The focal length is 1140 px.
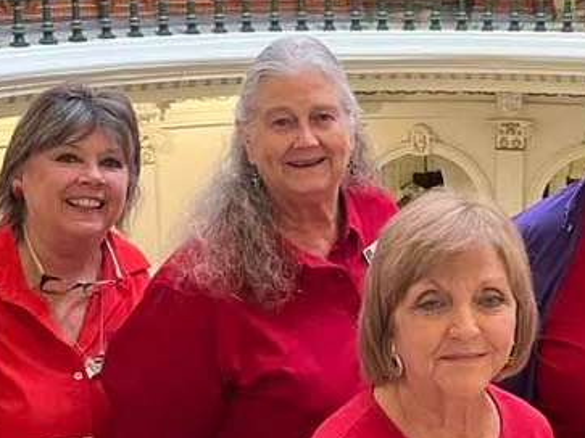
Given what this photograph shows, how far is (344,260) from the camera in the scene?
2.43 meters

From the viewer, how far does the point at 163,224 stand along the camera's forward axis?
17.4m

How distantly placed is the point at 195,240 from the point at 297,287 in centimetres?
22

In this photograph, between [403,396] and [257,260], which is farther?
[257,260]

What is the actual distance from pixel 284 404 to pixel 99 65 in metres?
12.0

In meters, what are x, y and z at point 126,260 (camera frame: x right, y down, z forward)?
(-0.35, 0.09, 2.60)

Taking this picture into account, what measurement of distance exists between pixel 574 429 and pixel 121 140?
112 centimetres

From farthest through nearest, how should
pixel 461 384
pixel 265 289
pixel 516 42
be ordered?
pixel 516 42 → pixel 265 289 → pixel 461 384

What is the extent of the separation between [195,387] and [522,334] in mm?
647

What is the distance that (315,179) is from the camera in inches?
93.4

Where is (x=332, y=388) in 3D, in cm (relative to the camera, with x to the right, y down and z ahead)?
(8, 33, 226)

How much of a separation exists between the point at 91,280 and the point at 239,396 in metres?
0.44

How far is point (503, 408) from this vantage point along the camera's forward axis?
195cm

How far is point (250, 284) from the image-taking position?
2.26 metres

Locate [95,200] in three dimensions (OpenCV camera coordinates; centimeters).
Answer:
(-39, -4, 243)

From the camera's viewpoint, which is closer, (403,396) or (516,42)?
(403,396)

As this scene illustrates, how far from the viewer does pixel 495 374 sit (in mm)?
1852

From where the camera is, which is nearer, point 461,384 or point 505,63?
point 461,384

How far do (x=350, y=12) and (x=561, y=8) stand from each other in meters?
2.85

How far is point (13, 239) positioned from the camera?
2.43m

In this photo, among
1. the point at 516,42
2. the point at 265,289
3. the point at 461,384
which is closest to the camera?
the point at 461,384

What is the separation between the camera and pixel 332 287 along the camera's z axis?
236 cm

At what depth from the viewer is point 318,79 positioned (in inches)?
95.0
